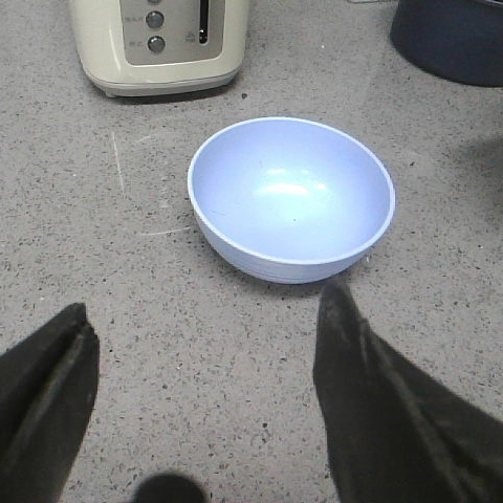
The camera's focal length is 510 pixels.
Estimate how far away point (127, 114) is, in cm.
46.0
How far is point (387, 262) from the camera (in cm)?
36.5
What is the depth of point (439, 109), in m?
0.48
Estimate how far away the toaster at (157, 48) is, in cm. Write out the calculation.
True span: about 14.4 cm
Edges: (78, 48), (244, 48)
Span in pixels = 244 - 78 = 166 px
Distance from the camera = focal length * true span / span in pixels = 510 * 14.4 / 166 = 44.2 cm
